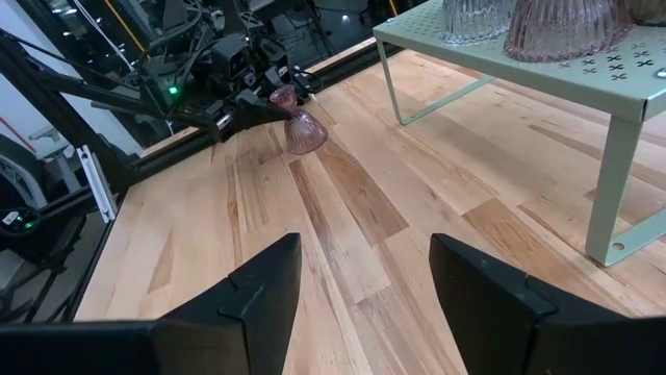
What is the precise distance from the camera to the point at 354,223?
365mm

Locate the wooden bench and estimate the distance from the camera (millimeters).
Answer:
(344, 218), 377 millimeters

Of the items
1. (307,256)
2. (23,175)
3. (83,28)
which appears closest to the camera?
(307,256)

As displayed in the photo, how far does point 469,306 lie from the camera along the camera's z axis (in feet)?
0.264

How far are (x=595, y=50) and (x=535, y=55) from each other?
31 mm

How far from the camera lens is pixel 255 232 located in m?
0.417

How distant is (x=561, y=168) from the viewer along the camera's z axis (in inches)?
12.55

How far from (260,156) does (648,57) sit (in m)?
0.497

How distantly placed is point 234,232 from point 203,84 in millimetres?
252

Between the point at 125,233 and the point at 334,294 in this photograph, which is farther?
the point at 125,233

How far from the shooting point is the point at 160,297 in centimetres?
38.8

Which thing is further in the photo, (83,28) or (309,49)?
(309,49)

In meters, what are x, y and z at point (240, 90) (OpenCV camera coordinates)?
(-0.147, -0.147, 0.506)

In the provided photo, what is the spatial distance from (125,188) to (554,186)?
29.31 inches

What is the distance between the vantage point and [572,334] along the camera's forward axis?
0.051 metres

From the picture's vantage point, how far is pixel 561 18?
197 mm

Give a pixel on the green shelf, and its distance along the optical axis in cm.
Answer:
(584, 77), 18.1 cm

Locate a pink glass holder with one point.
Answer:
(303, 127)

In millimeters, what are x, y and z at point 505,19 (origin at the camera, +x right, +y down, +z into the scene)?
(132, -133, 264)

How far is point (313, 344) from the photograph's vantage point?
0.894 feet
